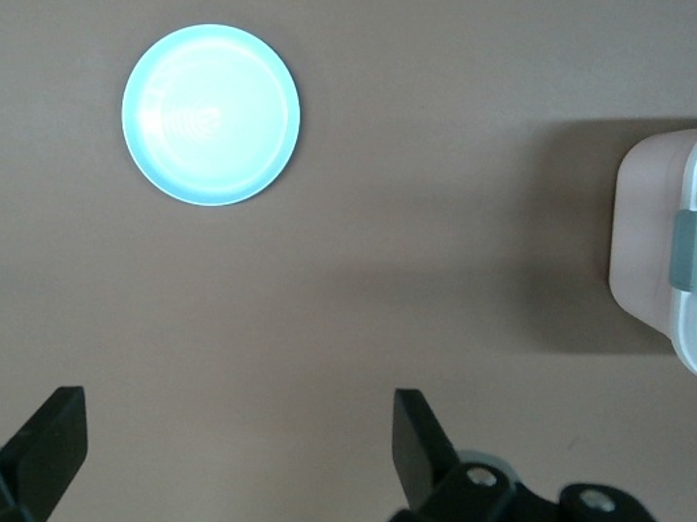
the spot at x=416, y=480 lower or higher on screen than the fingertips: lower
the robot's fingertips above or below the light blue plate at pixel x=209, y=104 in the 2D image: below
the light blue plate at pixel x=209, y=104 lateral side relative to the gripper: left
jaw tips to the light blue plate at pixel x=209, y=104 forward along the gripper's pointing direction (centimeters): 40
